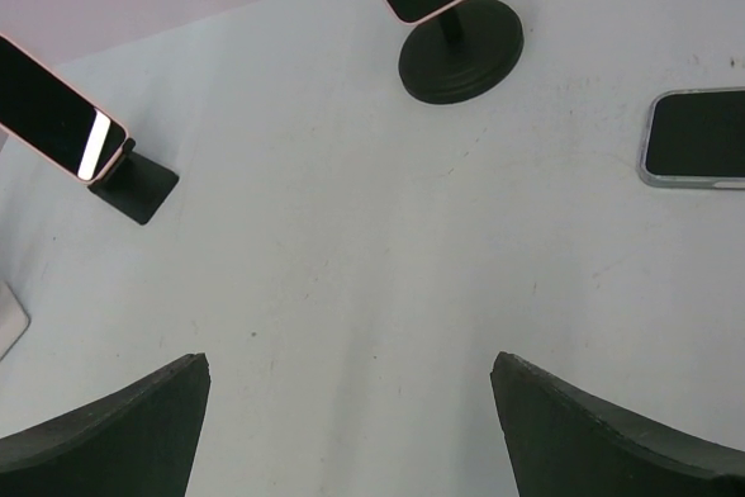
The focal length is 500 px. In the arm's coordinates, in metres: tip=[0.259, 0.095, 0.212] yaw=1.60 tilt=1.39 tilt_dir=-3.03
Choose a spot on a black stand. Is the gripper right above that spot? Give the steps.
Black stand: pixel (464, 51)
Going straight down, the gripper lands at: (481, 468)
Gap right in the image ≈ 0.034 m (as if seen from straight overhead; perspective puts the point's pixel left of the landing spot)
Gap up in the image ≈ 0.342 m
Image right, in the arm's axes = (cos(yaw), sin(yaw)) = (cos(1.60), sin(1.60)) = (-0.029, 1.000)
Image up, in the arm's axes = (-sin(yaw), cos(yaw)) = (-1.000, -0.029)
Move = gap right * image right + gap up * image up = 0.034 * (-0.029, 1.000) + 0.342 * (-1.000, -0.029) = (-0.343, 0.024) m
New position = tip + move = (0.259, 0.095) + (-0.343, 0.024) = (-0.084, 0.119) m
Length of the move = sqrt((-0.343)^2 + 0.024^2) = 0.344 m
Lined up (within 0.02 m)? 0.344 >= 0.02, so no
